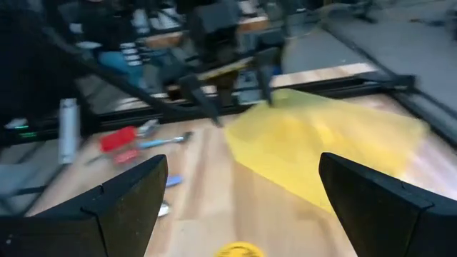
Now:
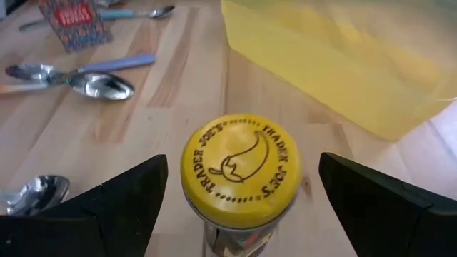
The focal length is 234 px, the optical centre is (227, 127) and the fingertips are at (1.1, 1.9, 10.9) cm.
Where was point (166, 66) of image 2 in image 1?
[190, 184]
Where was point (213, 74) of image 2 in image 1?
[225, 185]
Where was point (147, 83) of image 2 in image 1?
[178, 199]
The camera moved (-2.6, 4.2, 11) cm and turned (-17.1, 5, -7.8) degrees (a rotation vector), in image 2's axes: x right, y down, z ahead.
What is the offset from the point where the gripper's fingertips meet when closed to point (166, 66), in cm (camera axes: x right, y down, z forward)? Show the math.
In image 1: (190, 184)
Lens distortion: small
Without the rotation = (190, 184) rotated by (17.1, -5, 7.8) degrees = (167, 107)
Disparity in y = 107 - 66 = 41 px
Pixels from centre = 107 - 127 = -20 px
Depth = (focal length * move down - pixels from centre * move ahead) / disparity = (234 * 4.2 - (-20) * 11) / 41 = (982.8 - (-220)) / 41 = 1202.8 / 41 = 29.3 cm
Right of the camera: about -7.8 cm
Down from the camera: about -7.6 cm
Offset = (right, down, depth) - fingertips = (-7.8, -7.6, 29.3) - (1.1, 1.9, 10.9) = (-8.9, -9.5, 18.4) cm
Between the fingers? no
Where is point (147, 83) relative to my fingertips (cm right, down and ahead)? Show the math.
In image 1: (178, 199)
Lens distortion: small
Without the rotation = (178, 199) rotated by (17.1, -5, 7.8) degrees = (154, 120)
Disparity in y = 120 - 83 = 37 px
Pixels from centre = 120 - 127 = -7 px
Depth = (focal length * move down - pixels from centre * move ahead) / disparity = (234 * 4.2 - (-7) * 11) / 37 = (982.8 - (-77)) / 37 = 1059.8 / 37 = 28.6 cm
Right of the camera = (x - centre x) * depth / focal length = (147 - 227) * 28.6 / 234 = -9.8 cm
Down from the camera = (y - centre y) * depth / focal length = (83 - 127) * 28.6 / 234 = -5.4 cm
Offset = (right, down, depth) - fingertips = (-9.8, -5.4, 28.6) - (1.1, 1.9, 10.9) = (-10.9, -7.3, 17.7) cm
Between the fingers? no
